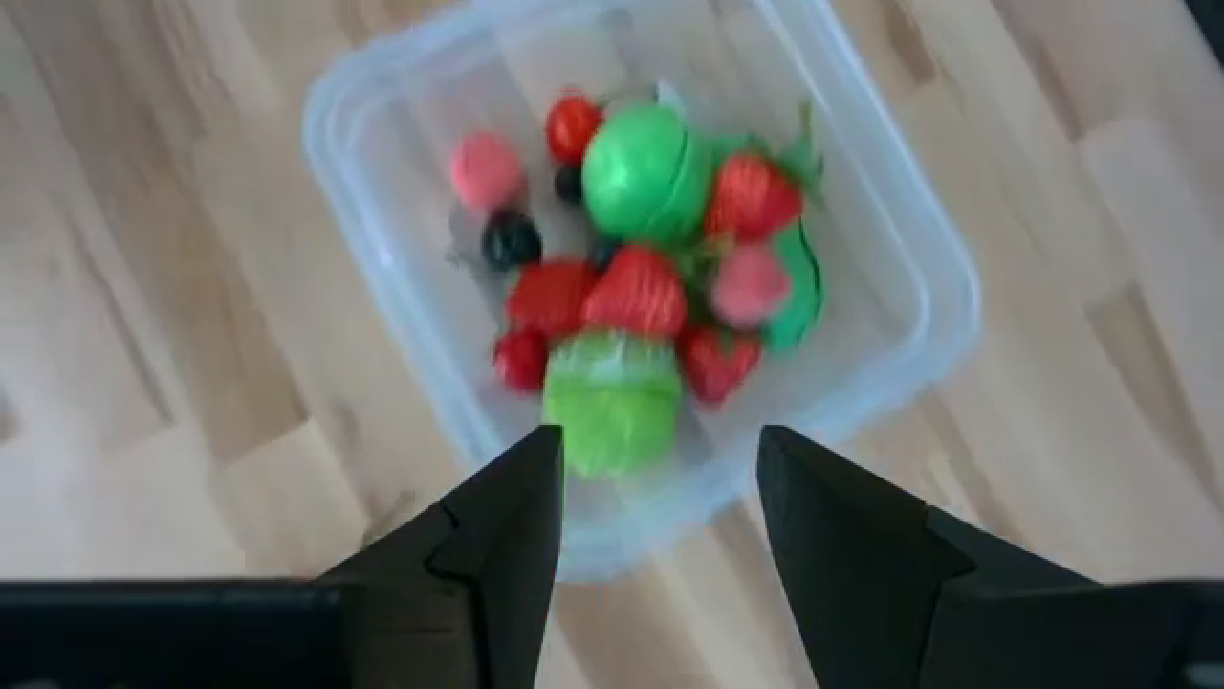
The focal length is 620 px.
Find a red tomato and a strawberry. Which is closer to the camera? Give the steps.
Red tomato: pixel (576, 115), depth ≈ 23.3 cm
Strawberry: pixel (635, 305), depth ≈ 20.9 cm
Compare the depths: 20.9 < 23.3
Closer: strawberry
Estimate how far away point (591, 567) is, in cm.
24.5
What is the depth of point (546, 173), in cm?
25.2
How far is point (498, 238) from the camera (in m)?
0.228
